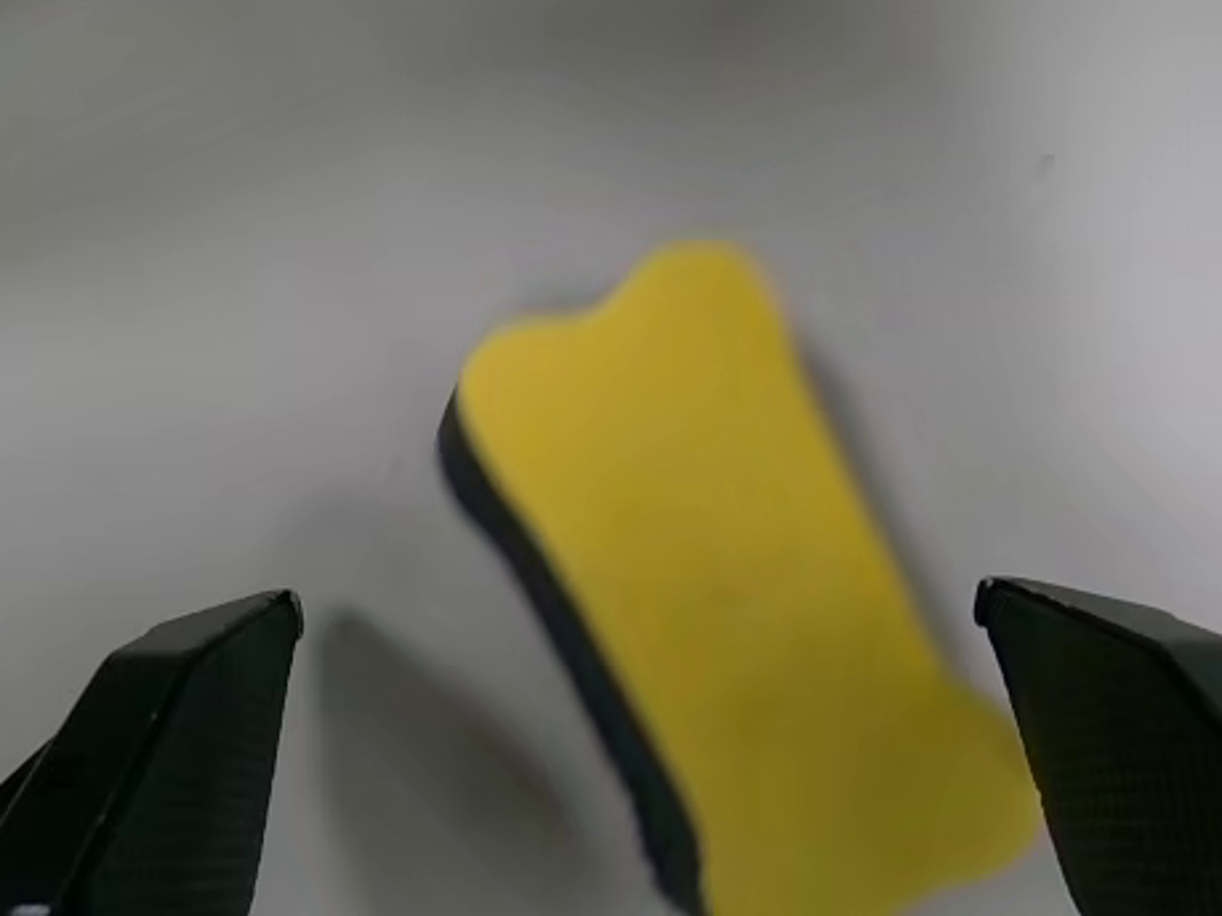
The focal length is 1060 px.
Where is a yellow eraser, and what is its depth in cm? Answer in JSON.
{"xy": [640, 451], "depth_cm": 10.2}
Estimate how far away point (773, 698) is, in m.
0.102
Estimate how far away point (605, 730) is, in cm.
10.8
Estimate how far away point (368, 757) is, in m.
0.106
